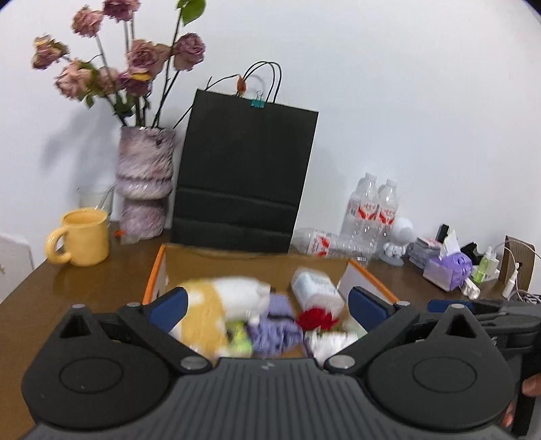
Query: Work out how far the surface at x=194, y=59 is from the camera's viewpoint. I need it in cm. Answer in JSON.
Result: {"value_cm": 35.5}
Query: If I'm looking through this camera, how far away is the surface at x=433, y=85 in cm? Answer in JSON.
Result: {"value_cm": 56.8}
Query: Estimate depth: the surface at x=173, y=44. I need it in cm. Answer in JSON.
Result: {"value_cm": 33.0}
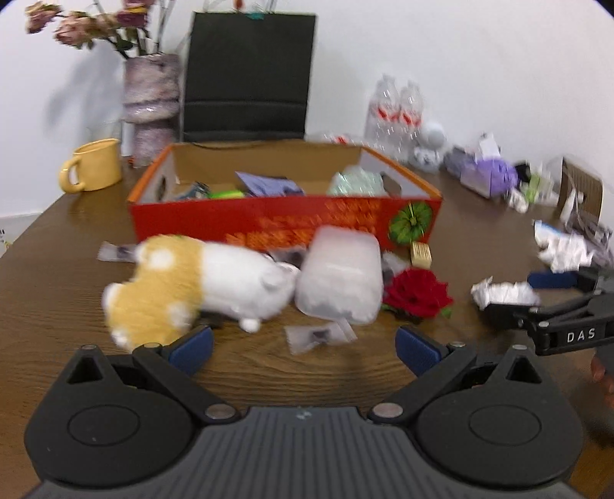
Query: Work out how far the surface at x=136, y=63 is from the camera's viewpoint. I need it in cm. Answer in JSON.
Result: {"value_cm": 39.7}
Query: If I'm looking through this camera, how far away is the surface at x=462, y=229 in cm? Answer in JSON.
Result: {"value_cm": 41.0}
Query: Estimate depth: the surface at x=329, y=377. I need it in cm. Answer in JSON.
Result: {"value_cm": 18.4}
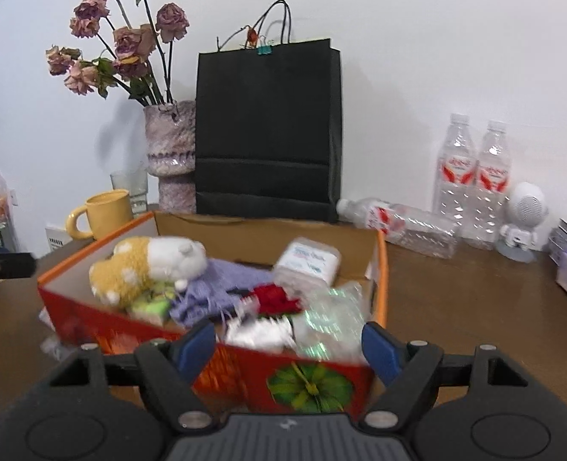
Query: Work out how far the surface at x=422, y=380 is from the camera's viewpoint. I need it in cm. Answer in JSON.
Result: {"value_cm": 6.8}
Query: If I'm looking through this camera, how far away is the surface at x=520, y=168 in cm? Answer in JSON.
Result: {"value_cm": 45.5}
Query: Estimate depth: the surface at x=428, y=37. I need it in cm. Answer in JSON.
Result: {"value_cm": 44.5}
